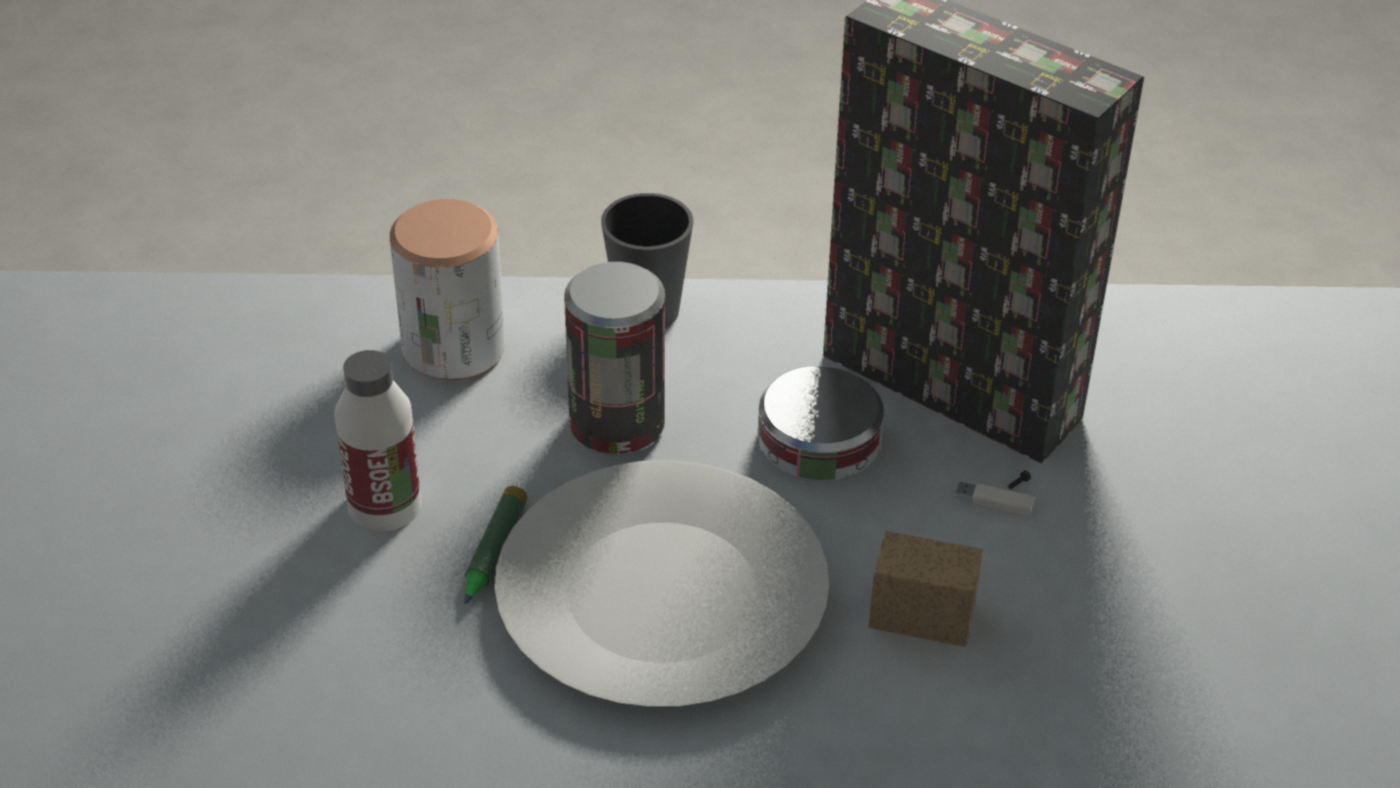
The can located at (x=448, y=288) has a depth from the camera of 1.44 m.
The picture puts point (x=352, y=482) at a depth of 1.37 m.
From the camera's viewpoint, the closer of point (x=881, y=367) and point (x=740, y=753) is point (x=740, y=753).
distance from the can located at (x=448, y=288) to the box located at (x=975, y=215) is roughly 0.36 m
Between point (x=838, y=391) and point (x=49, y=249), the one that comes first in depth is point (x=838, y=391).
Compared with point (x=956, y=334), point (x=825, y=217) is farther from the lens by 1.25 m.
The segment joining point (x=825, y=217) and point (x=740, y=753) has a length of 1.49 m.
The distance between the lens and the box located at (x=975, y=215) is 1.36 m.
